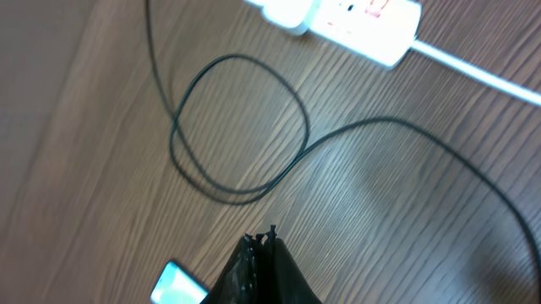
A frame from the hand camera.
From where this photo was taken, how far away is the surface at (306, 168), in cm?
about 33.4 centimeters
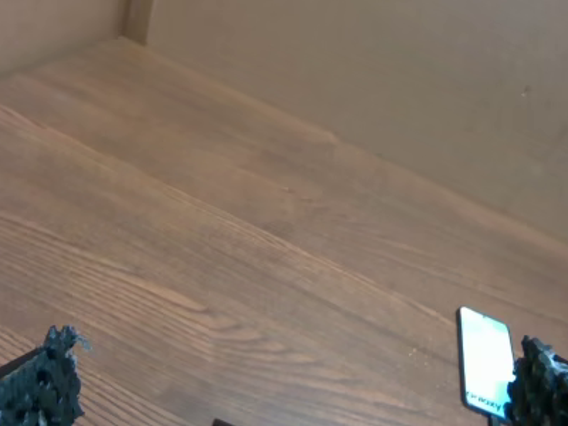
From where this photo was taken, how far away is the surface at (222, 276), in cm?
about 55.4 centimeters
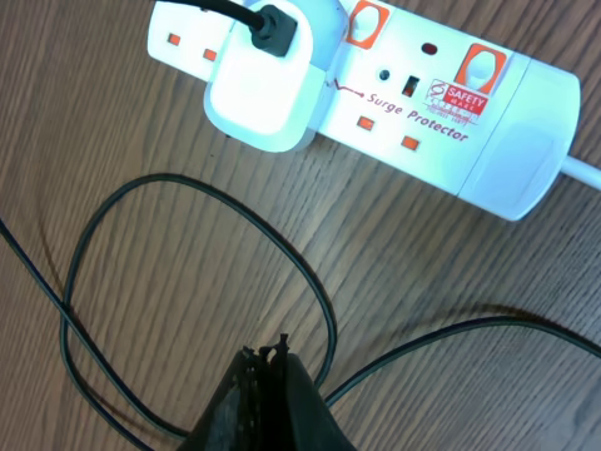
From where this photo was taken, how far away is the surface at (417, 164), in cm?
about 19.0 centimeters
